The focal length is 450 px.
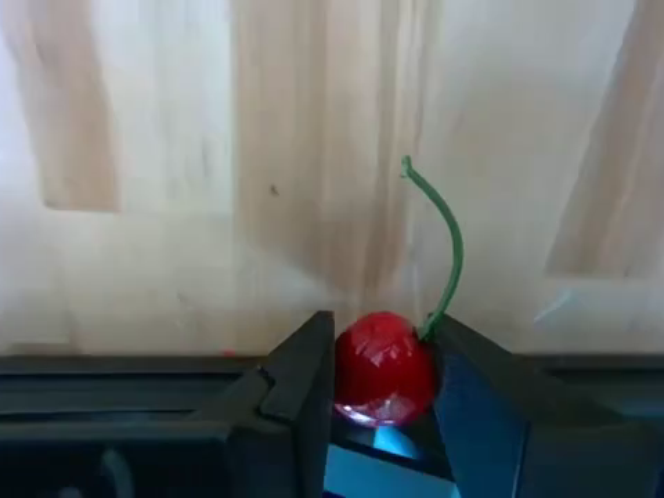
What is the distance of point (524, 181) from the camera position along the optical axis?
0.142 m

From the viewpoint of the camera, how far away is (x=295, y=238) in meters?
0.141

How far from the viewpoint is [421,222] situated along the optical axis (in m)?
0.144

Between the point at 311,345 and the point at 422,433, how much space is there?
65 millimetres

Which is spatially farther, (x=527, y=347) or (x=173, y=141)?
(x=527, y=347)

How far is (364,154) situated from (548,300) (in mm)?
90

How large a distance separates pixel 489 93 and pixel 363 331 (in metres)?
0.077

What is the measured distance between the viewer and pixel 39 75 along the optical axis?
0.359ft

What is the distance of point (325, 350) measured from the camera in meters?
0.083

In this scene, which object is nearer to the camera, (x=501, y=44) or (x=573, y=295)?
(x=501, y=44)

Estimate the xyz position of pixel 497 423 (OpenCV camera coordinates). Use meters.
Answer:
(0.024, 0.026, 0.065)

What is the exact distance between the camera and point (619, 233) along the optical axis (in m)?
0.157

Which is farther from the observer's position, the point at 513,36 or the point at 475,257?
the point at 475,257

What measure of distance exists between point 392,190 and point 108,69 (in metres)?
0.082

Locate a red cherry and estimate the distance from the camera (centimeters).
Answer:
[379,370], 9.6 centimeters

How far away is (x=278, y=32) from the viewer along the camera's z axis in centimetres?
11.2

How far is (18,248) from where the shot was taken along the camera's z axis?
0.131 meters

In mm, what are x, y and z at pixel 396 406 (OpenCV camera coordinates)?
(14, 34, 96)
